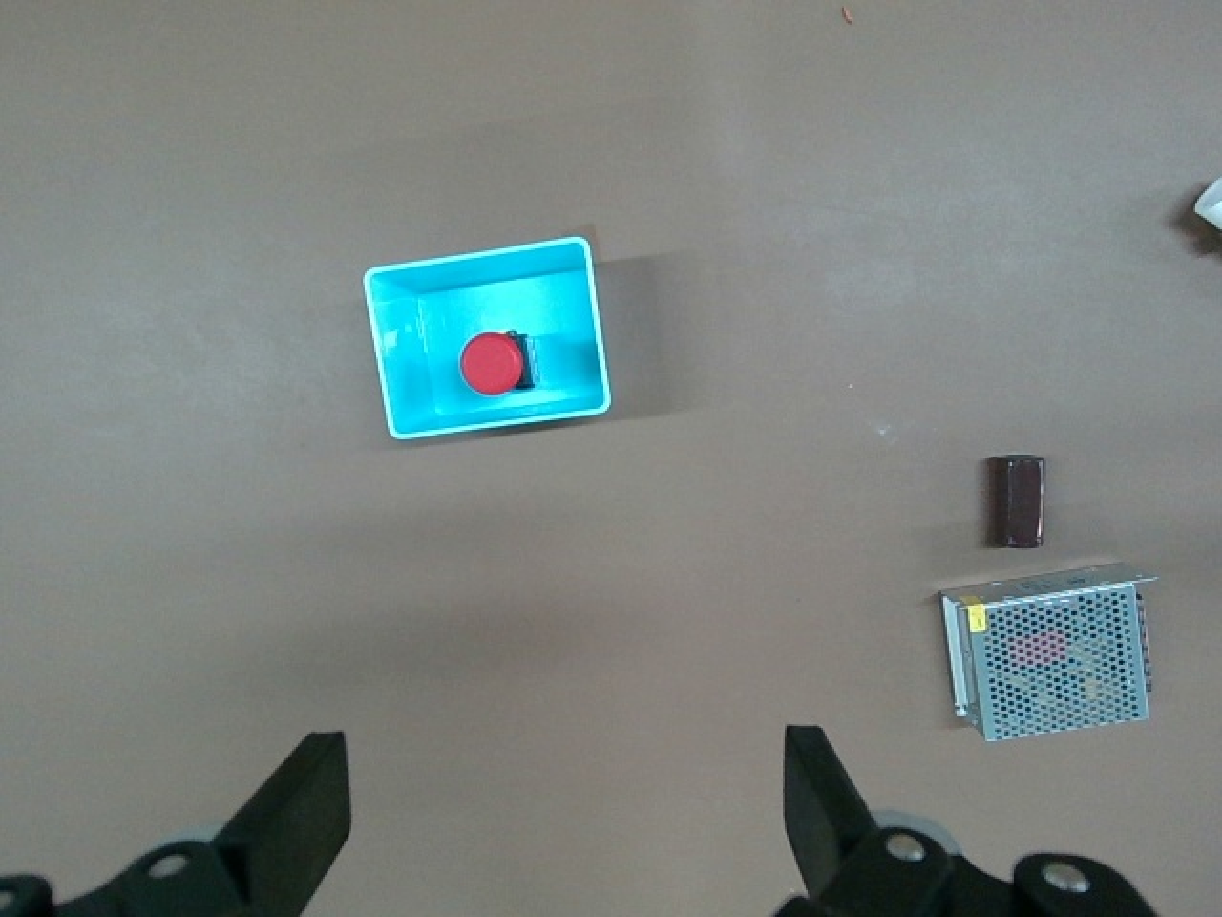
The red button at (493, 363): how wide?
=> About 4.0 cm.
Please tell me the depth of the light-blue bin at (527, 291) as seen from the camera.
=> I'd say 53.0 cm.
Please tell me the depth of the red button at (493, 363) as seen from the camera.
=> Approximately 46.2 cm.
